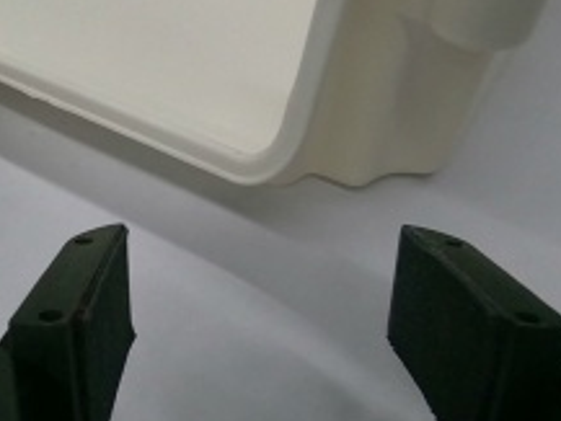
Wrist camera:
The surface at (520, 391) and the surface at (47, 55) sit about 7.3 in from each other.
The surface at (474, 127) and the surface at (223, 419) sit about 4.7 in from each other.
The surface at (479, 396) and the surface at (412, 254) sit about 1.1 in from each other.
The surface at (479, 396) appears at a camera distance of 2.9 in.
